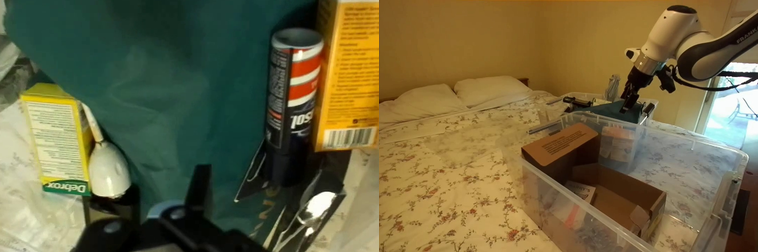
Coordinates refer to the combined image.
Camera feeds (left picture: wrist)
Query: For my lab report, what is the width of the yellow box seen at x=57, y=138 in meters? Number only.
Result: 0.052
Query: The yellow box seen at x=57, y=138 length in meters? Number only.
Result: 0.106
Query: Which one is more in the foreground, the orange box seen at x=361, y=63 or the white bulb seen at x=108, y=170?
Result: orange box
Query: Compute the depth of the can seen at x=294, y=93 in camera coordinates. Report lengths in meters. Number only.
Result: 0.257
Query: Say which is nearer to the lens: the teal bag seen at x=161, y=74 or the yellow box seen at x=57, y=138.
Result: teal bag
